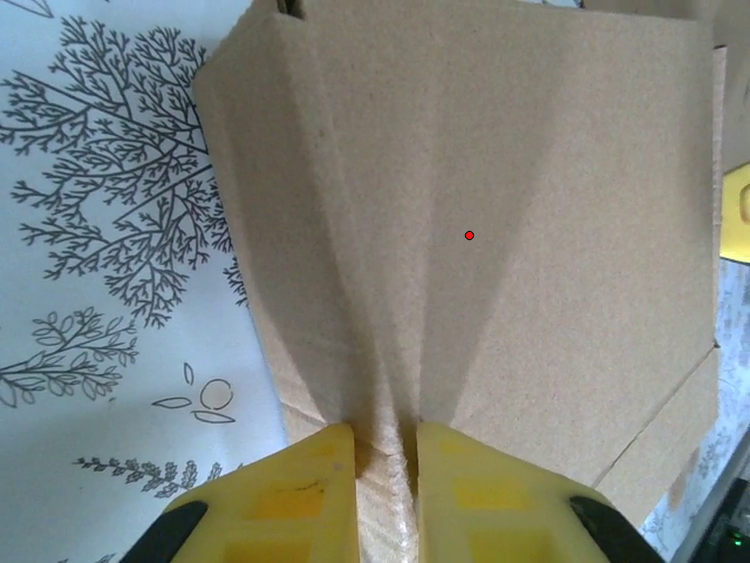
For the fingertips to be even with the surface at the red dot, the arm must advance 0.8 inches.
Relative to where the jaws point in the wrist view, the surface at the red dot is 1.5 inches up.
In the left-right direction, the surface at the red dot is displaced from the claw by 0.7 inches right.
